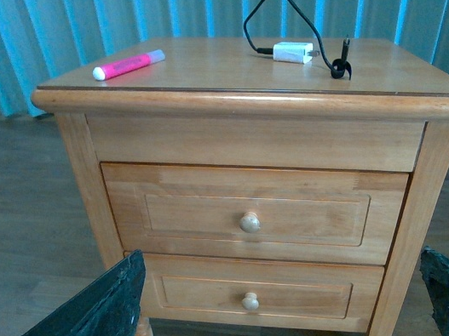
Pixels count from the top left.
**How long is the drawer located at x=216, y=212 from one end to the other?**
35.5 cm

